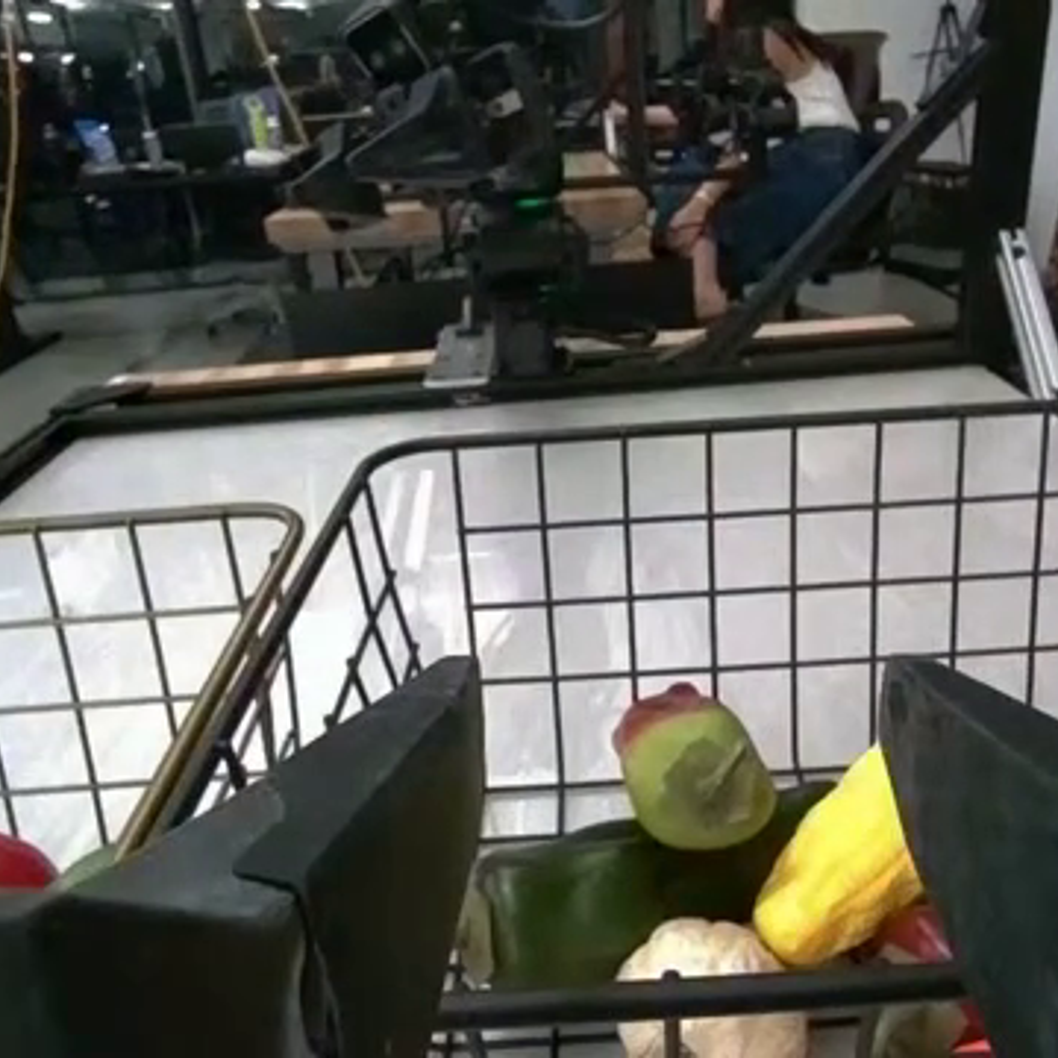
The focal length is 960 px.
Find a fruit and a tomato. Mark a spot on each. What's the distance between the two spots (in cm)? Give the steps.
Fruit: at (697, 783), depth ≈ 24.0 cm
Tomato: at (13, 865), depth ≈ 23.9 cm
Gap across the image ≈ 17.5 cm
Depth gap = 24.0 - 23.9 = 0.1 cm
Straight-line distance = √(gap across the image² + depth gap²) = √(17.5² + 0.1²) = 17.5 cm
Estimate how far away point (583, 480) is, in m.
0.603
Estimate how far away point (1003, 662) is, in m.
0.399
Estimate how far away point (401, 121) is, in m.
0.519
